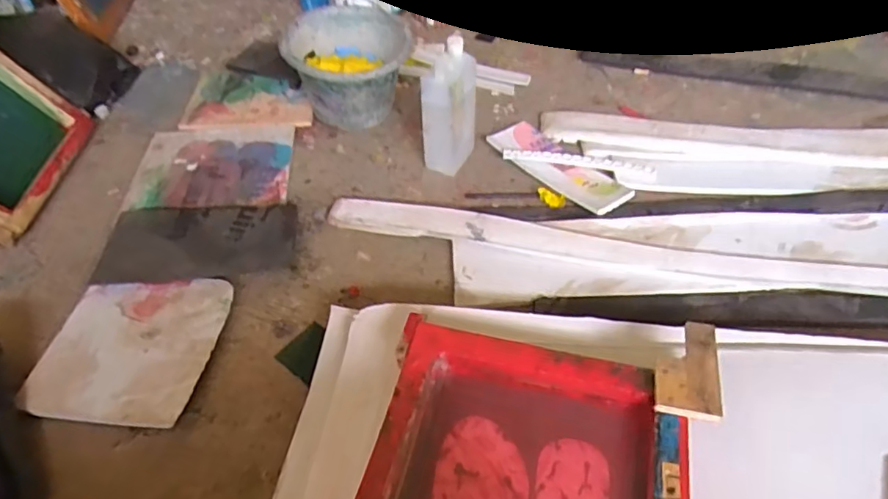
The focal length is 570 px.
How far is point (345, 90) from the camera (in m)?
1.04
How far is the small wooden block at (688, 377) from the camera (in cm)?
62.9
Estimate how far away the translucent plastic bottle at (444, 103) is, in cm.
98.0
